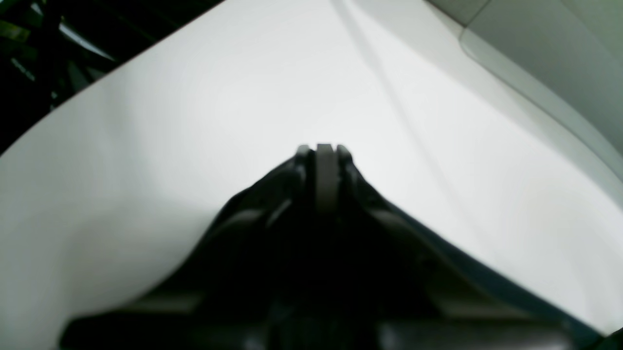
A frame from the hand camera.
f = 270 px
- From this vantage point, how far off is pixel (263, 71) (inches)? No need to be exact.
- 11 inches
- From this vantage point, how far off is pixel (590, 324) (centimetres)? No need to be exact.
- 27 centimetres
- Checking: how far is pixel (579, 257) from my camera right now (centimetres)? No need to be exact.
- 31 centimetres
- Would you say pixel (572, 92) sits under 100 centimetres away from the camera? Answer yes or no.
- yes
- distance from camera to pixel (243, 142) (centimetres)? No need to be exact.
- 25 centimetres
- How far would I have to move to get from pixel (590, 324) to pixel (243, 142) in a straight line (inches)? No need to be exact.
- 16 inches
